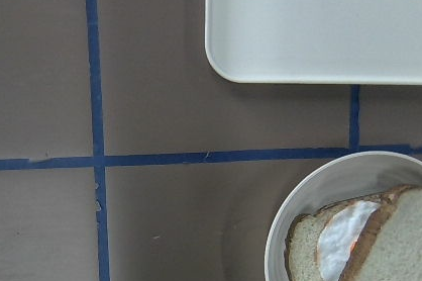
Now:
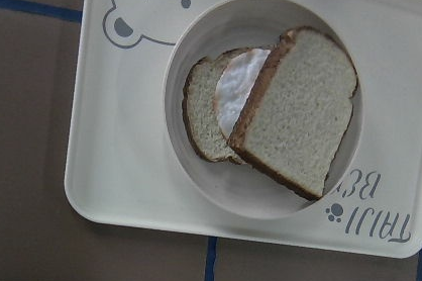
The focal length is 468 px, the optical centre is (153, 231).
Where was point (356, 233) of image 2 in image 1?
out of view
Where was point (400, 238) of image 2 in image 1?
out of view
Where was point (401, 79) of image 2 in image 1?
out of view
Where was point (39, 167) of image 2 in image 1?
[179, 36]
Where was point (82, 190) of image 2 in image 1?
[221, 53]
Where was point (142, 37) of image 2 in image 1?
out of view
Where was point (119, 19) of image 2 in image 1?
out of view
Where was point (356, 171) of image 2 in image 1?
out of view
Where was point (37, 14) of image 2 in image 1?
out of view
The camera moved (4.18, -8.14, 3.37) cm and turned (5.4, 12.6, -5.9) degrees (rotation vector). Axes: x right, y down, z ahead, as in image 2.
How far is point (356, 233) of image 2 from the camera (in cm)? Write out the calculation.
Match in image 1: out of view, so can't triangulate
Depth ≈ 48.0 cm
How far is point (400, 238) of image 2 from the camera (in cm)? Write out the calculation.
Match in image 1: out of view, so can't triangulate
Depth ≈ 49.4 cm
